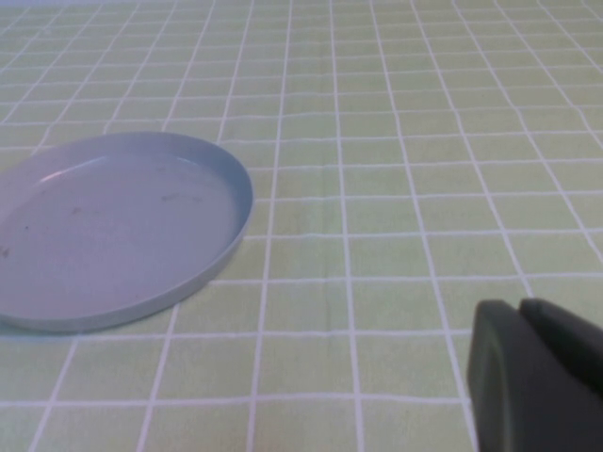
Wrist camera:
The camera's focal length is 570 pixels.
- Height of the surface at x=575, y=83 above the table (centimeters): 0.0
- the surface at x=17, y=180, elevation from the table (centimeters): 1.6
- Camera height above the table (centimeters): 23.8
